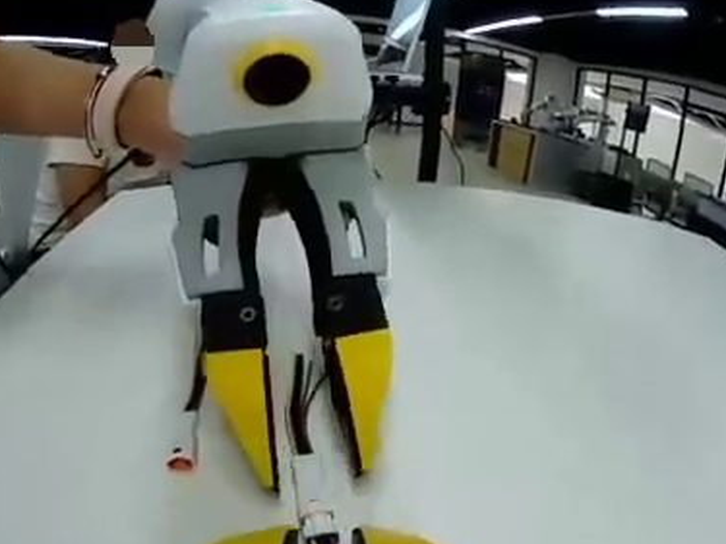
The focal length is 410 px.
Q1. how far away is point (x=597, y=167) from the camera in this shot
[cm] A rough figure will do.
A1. 436 centimetres

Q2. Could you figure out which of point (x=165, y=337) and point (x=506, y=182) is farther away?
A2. Point (x=506, y=182)

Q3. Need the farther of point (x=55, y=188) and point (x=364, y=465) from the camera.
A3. Point (x=55, y=188)

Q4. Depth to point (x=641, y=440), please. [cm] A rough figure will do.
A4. 16 centimetres

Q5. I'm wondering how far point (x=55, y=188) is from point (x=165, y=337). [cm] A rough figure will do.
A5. 70 centimetres

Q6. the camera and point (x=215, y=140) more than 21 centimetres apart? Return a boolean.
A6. False

